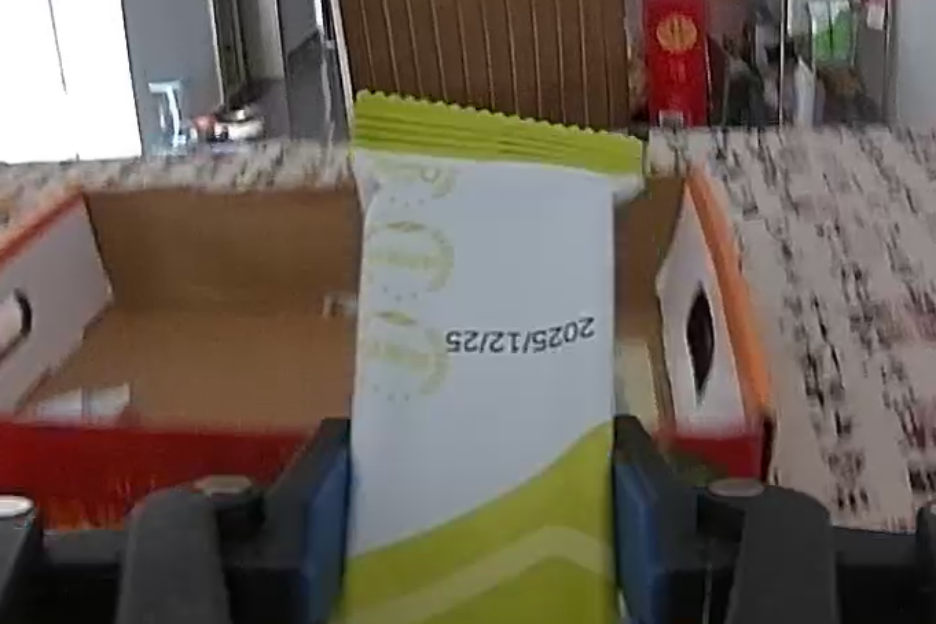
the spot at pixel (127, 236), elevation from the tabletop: 43 mm
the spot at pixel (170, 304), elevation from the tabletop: 0 mm
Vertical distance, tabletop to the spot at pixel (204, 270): 23 mm
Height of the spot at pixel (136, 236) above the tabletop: 43 mm
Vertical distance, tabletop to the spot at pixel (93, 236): 44 mm
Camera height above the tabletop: 231 mm
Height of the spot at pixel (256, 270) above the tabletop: 23 mm
